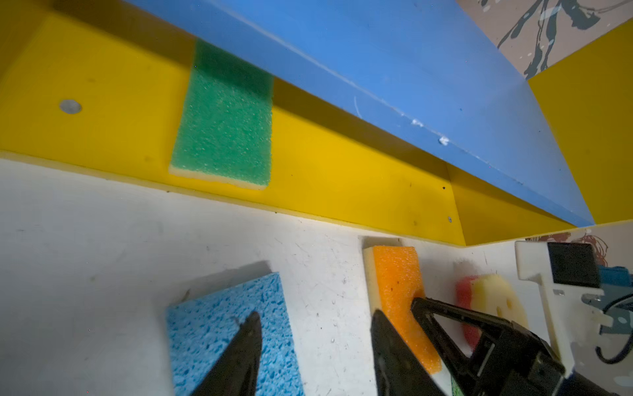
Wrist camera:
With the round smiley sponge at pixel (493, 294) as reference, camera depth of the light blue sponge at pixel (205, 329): closer.
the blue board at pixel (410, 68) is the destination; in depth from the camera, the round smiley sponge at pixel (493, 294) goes closer
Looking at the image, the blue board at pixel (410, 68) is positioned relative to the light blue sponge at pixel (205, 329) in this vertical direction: up.
